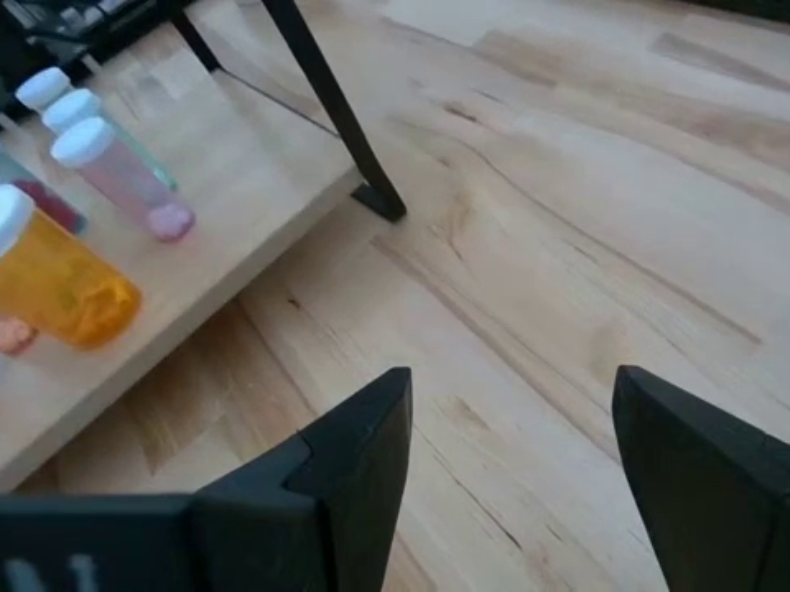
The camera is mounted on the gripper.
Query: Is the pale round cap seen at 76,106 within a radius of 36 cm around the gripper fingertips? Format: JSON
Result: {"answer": true}
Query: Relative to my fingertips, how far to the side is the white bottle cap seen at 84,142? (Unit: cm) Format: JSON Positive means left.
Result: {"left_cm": 17.7}
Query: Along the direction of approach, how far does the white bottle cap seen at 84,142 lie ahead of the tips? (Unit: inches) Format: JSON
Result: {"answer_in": 5.8}
